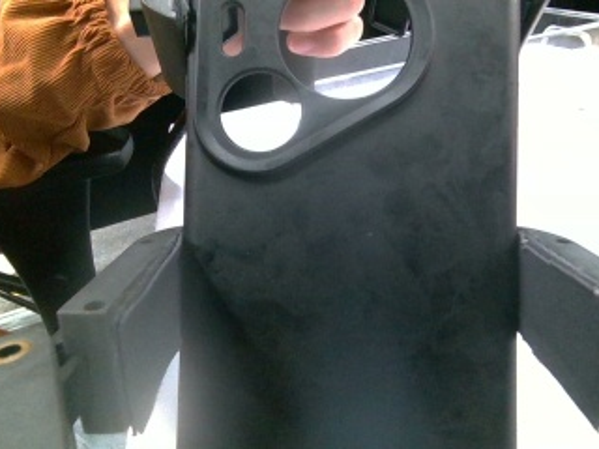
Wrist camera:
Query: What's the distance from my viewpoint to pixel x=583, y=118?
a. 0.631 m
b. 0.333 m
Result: b.
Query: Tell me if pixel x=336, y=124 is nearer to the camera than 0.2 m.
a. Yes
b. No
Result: a.
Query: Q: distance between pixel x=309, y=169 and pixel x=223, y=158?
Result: 0.021 m
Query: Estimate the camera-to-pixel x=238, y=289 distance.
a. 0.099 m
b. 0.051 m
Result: a.
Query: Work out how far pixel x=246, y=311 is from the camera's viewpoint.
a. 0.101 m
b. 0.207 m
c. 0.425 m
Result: a.
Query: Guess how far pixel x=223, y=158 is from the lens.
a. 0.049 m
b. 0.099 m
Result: b.
